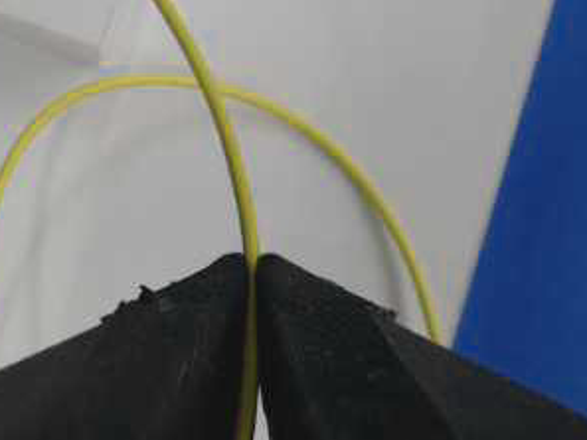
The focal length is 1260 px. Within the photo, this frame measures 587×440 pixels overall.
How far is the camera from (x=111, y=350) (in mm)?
106

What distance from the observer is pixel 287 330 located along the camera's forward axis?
0.398 feet

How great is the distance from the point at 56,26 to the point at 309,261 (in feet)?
0.230

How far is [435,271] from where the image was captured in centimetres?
26.7

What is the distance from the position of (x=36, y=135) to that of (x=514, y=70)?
4.06 inches

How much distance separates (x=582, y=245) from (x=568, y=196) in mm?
11

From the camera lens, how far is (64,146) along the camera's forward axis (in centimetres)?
24.7

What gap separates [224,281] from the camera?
14.5cm

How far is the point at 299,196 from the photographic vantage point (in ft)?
0.851

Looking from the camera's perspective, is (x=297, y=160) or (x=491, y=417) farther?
(x=297, y=160)

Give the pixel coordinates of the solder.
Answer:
(242,200)

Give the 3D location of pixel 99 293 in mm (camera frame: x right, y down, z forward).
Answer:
(-38, 14, 247)

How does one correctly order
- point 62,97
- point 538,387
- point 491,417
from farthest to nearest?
point 538,387, point 62,97, point 491,417

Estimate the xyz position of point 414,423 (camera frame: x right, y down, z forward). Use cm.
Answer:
(0.8, 1.4, 8.7)

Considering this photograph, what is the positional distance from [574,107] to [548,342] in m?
0.052

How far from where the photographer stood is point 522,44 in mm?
275

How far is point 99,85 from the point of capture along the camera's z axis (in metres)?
0.246

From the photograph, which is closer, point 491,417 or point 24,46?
point 491,417
